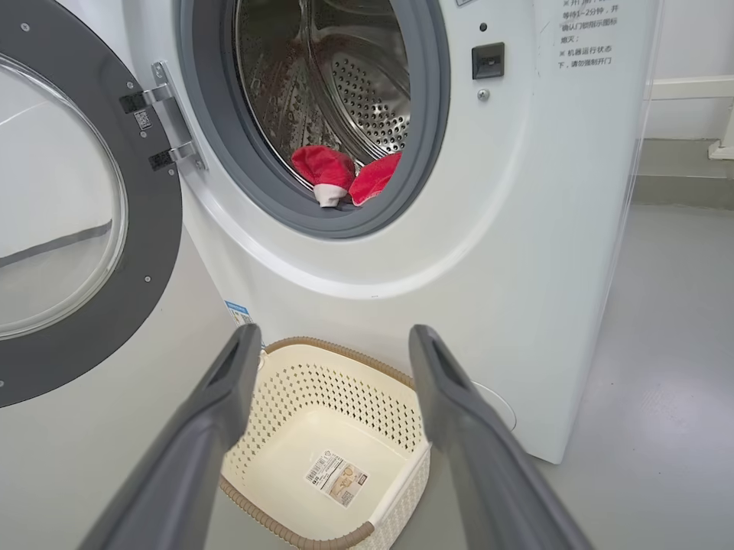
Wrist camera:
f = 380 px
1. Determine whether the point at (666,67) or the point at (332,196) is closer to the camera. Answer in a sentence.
Checking the point at (666,67) against the point at (332,196), the one with less depth is the point at (332,196).
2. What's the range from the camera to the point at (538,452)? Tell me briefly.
The point at (538,452) sits 0.493 metres from the camera.
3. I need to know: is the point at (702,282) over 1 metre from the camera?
no
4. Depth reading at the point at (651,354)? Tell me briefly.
The depth of the point at (651,354) is 0.626 metres.
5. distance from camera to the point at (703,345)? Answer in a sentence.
The camera sees the point at (703,345) at a depth of 0.622 metres.
